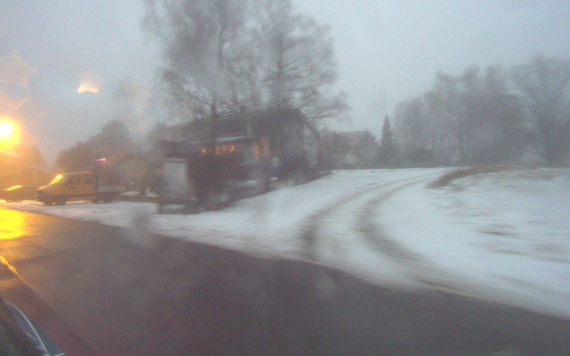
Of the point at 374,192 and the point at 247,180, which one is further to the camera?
the point at 374,192

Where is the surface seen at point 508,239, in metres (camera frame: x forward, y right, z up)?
(6.53, 4.63, -1.23)

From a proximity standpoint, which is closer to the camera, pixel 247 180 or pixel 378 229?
pixel 378 229

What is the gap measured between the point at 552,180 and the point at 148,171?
27.1 m

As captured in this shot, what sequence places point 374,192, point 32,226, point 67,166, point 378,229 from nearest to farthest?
1. point 378,229
2. point 32,226
3. point 374,192
4. point 67,166

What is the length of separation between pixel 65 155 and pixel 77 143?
2.31 metres

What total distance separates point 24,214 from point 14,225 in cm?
578

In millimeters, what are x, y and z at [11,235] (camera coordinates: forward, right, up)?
(9197, -8279, -1708)

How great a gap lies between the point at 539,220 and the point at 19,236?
1434cm

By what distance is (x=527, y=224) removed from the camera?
7745 mm

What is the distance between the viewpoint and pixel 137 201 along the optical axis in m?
23.6

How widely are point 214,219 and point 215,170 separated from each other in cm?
246

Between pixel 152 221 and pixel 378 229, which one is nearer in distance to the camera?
pixel 378 229

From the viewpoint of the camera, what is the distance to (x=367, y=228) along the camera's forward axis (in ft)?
28.5

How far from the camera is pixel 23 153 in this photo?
2039 millimetres

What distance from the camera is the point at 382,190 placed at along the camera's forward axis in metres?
19.2

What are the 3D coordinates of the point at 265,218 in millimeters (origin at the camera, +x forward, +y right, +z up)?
(10762, -682, -1361)

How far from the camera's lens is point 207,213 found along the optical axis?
12732 mm

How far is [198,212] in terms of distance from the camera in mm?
12084

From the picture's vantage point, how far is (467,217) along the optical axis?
9.09m

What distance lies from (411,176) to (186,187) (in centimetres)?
2238

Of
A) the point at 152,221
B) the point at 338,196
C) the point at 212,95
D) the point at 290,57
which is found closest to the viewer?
the point at 290,57

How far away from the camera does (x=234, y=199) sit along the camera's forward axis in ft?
45.0
